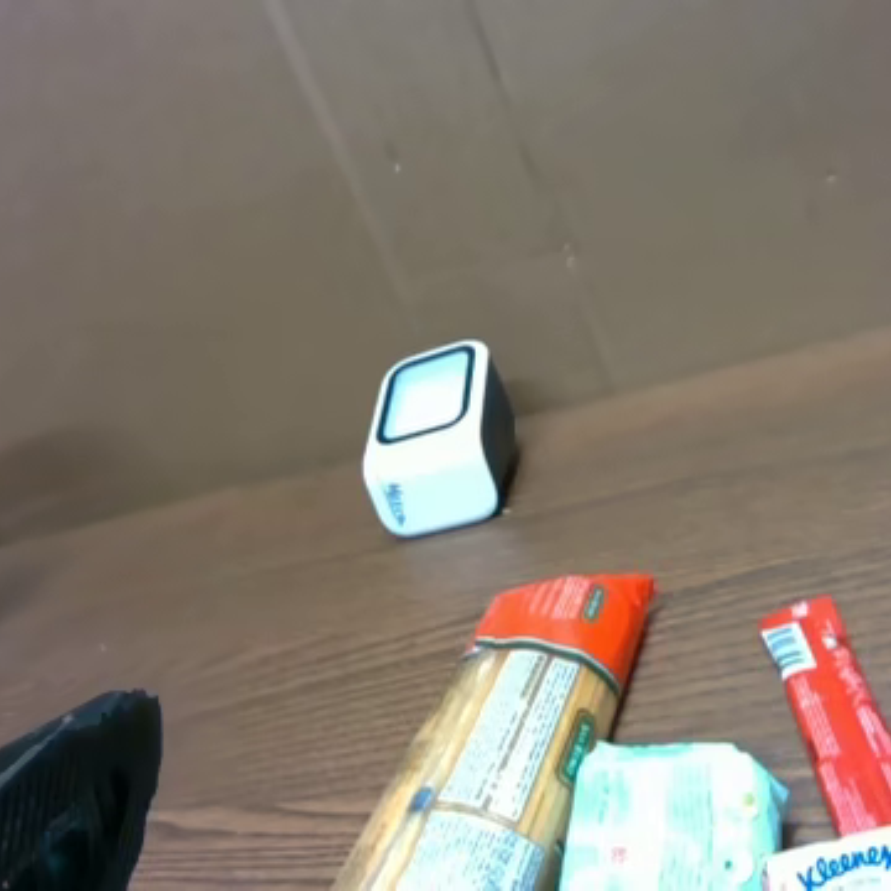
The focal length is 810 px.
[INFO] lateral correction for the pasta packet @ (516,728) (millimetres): left by 13
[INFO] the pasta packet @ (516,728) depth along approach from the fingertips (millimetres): 165
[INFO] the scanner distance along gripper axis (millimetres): 412
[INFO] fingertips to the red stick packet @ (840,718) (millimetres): 235
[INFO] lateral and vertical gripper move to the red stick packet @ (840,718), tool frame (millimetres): right by 106, then down by 143
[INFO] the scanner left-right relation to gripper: left
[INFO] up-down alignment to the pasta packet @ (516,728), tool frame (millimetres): down by 160
